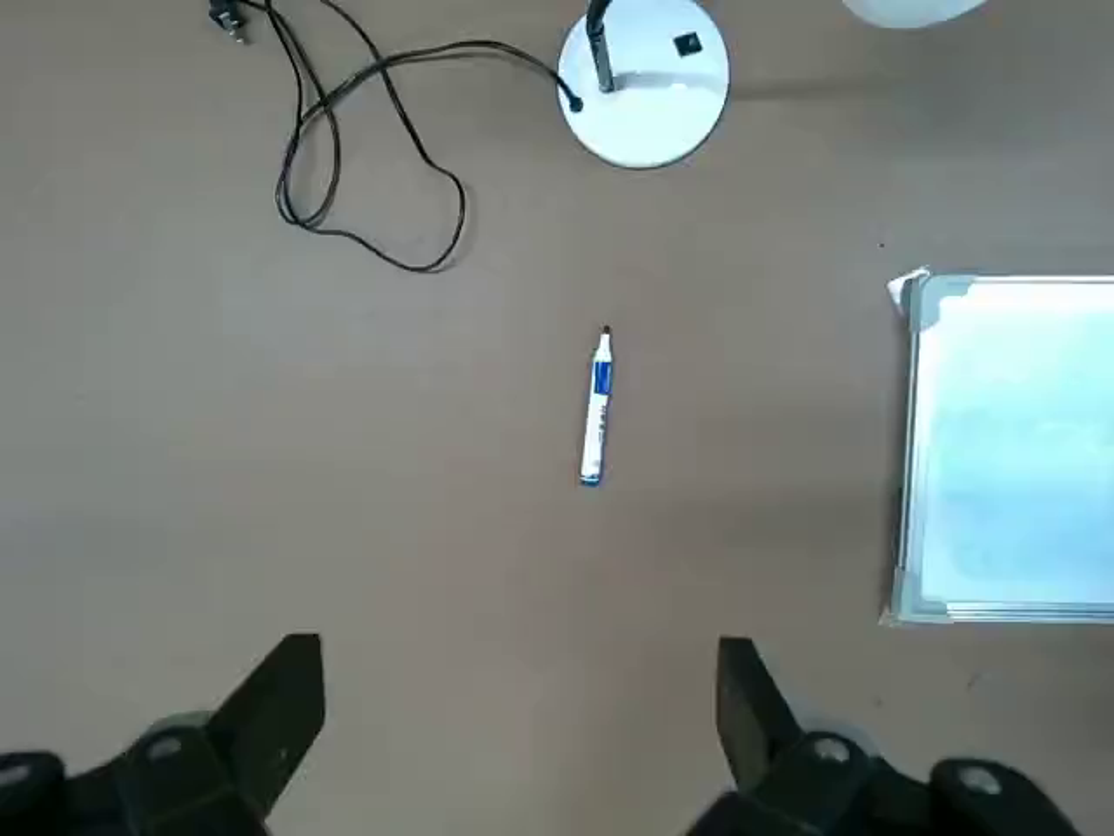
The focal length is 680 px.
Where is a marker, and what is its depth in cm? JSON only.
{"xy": [601, 361], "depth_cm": 57.5}
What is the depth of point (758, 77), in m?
0.555
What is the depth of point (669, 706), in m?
0.612
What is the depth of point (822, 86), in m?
0.553
